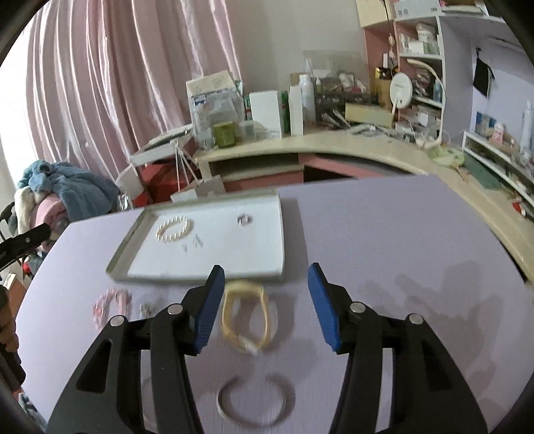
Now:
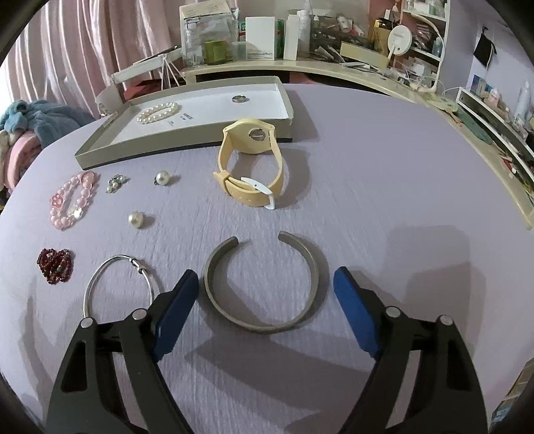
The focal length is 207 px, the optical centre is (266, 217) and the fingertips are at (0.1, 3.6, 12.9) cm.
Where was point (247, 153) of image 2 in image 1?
[246, 302]
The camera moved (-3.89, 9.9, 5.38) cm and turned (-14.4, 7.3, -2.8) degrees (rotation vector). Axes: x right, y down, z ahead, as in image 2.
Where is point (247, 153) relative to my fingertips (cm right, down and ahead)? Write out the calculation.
Same point in image 1: (246, 302)
Lens distortion: too large to triangulate
Depth ≈ 19.4 cm
Right of the camera ≈ -1.9 cm
Down from the camera ≈ -6.2 cm
From the fingertips = (right, down, depth) - fingertips = (-1.9, -6.2, 19.4) - (0.1, 3.6, 12.9) = (-2.0, -9.8, 6.5) cm
Between the fingers? no
